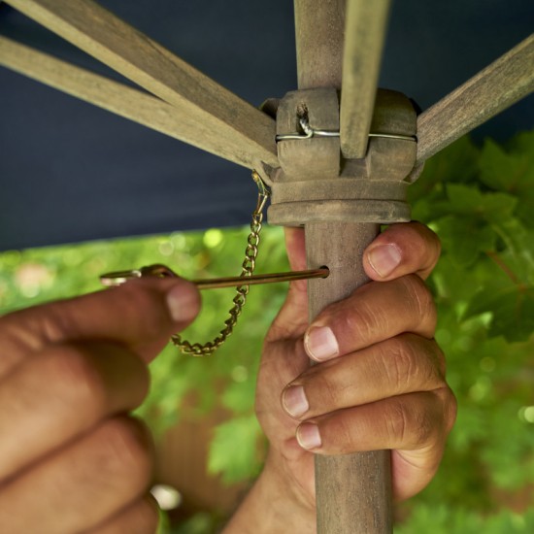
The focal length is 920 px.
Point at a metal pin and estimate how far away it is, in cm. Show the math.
Pixel: (211, 282)
Edges: (100, 278), (327, 276)
Apparent span = sqrt((327 - 100)^2 + (278 - 276)^2) = 227 px
Actual span ≈ 8.9 cm
Depth = focal length * actual span / apparent span = 920 * 8.9 / 227 = 36.1 cm
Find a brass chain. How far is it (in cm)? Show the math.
Pixel: (239, 289)
Edges: (202, 355), (270, 192)
Apparent span = sqrt((270 - 202)^2 + (355 - 192)^2) = 177 px
Actual span ≈ 8.1 cm
Depth = focal length * actual span / apparent span = 920 * 8.1 / 177 = 42.1 cm
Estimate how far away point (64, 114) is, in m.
0.567
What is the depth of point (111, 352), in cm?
30.5
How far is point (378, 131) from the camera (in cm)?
36.5
